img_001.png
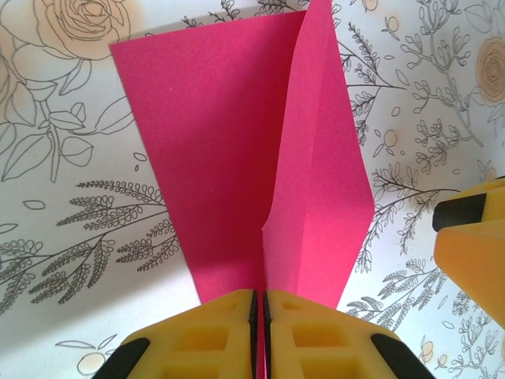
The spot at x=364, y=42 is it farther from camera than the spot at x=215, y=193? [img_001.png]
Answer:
Yes
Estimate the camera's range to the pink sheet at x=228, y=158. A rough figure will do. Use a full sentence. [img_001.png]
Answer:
The depth of the pink sheet at x=228, y=158 is 0.12 meters.
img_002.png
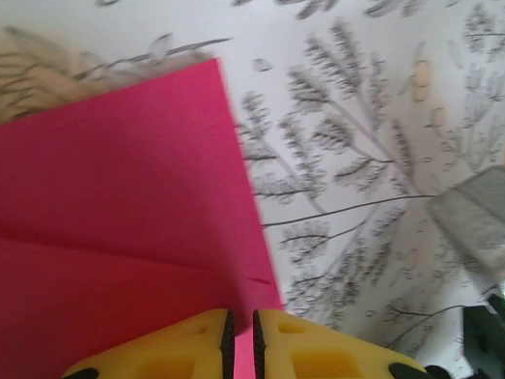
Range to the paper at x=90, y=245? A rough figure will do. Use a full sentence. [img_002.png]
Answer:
The paper at x=90, y=245 sits 0.07 meters from the camera.
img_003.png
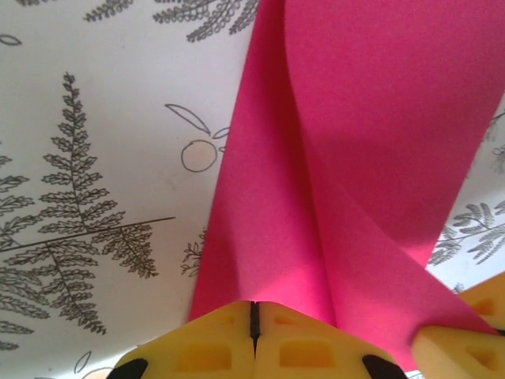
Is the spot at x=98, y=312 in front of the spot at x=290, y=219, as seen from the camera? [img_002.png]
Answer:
Yes
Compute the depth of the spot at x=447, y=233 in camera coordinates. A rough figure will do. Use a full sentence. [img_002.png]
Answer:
The distance between the lens and the spot at x=447, y=233 is 0.10 meters.
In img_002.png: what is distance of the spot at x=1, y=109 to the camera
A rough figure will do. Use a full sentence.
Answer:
The estimated depth of the spot at x=1, y=109 from the camera is 0.06 meters.
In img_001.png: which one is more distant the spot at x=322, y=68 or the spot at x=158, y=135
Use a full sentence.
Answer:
Of the spot at x=322, y=68 and the spot at x=158, y=135, the more remote from the camera is the spot at x=322, y=68.
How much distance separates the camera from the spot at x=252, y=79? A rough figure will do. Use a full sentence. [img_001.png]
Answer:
Relative to the camera, the spot at x=252, y=79 sits at a depth of 0.12 meters.
